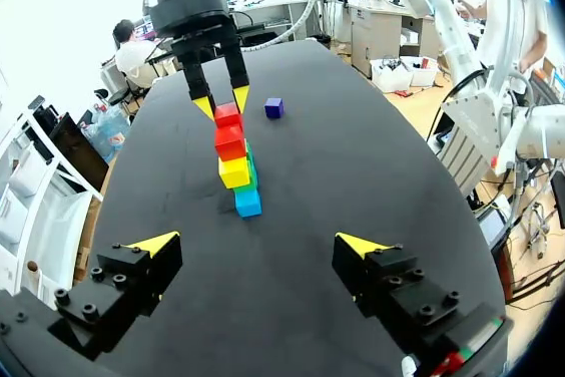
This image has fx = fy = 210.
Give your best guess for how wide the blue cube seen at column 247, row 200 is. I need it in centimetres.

3.2 centimetres.

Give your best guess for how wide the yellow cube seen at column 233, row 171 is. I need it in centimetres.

3.4 centimetres.

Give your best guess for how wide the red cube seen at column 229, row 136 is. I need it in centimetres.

3.3 centimetres.

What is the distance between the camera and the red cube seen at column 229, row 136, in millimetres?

241 millimetres.

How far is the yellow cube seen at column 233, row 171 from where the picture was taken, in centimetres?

24.4 centimetres.

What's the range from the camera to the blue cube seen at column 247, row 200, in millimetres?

280 millimetres.

